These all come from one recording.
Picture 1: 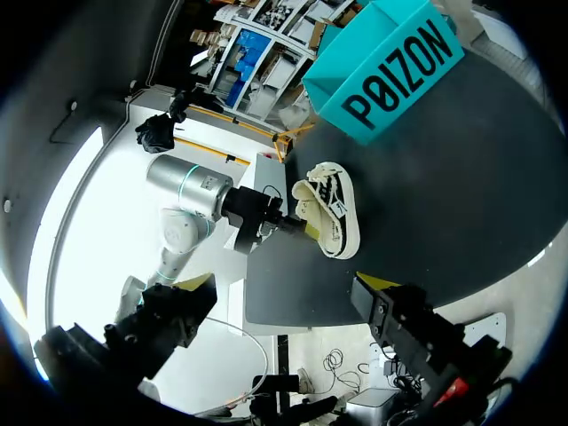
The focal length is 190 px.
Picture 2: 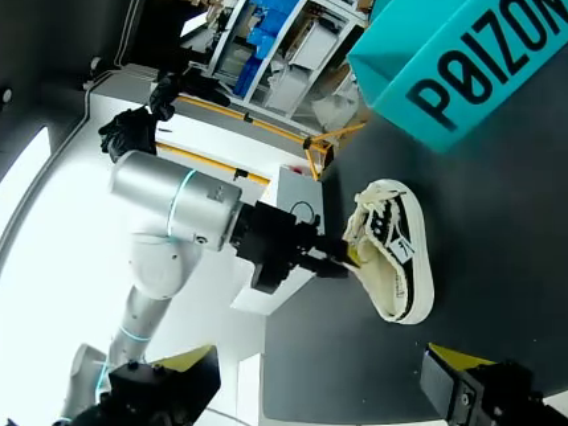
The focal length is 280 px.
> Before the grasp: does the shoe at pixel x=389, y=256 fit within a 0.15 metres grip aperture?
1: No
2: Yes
2
